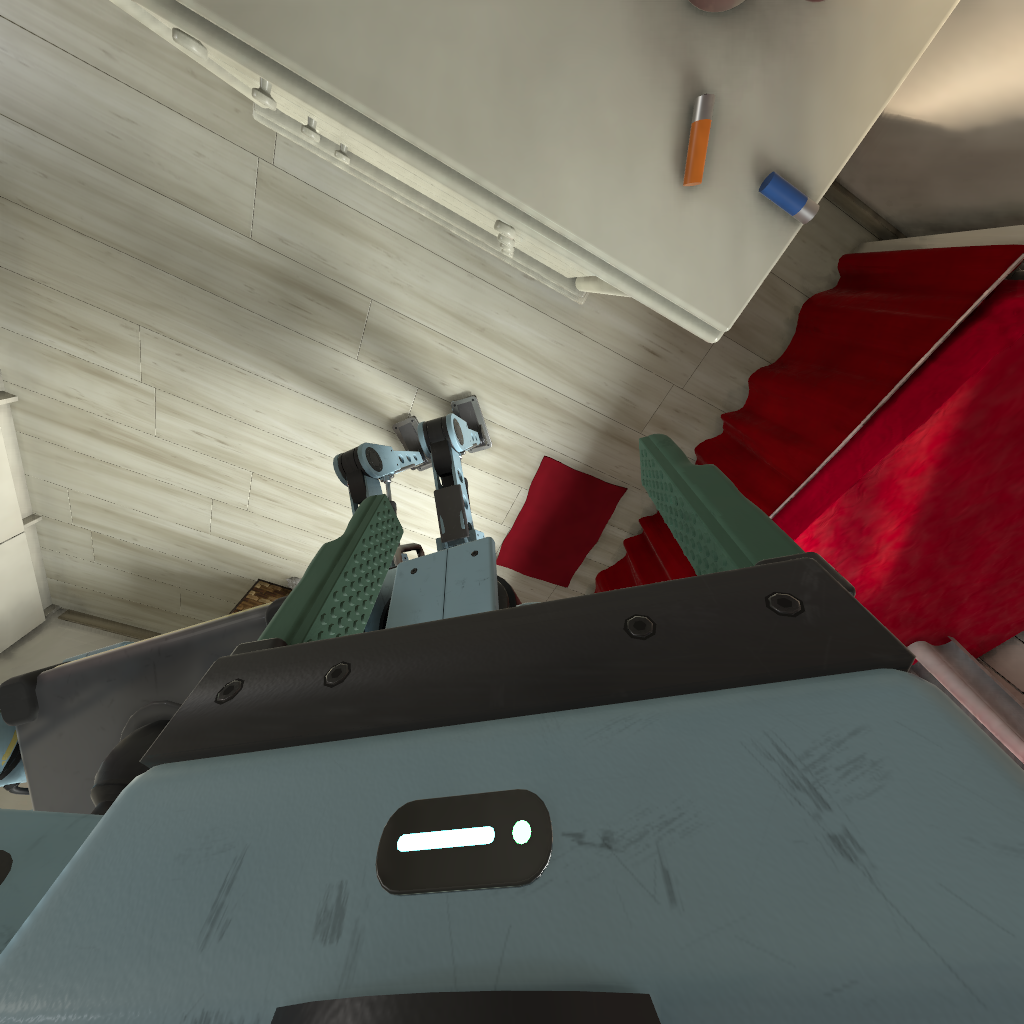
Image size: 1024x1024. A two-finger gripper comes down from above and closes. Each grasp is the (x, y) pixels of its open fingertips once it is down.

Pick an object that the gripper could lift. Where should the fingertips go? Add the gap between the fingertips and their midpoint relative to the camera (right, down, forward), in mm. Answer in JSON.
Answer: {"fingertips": [[767, 224], [804, 175]], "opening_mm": 37, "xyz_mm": [226, -258, 313]}

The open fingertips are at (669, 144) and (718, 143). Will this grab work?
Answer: Yes

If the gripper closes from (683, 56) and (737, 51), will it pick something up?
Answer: No

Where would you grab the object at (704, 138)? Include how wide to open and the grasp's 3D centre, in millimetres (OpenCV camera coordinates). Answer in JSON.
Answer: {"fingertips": [[672, 148], [717, 143]], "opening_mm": 34, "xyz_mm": [143, -286, 296]}

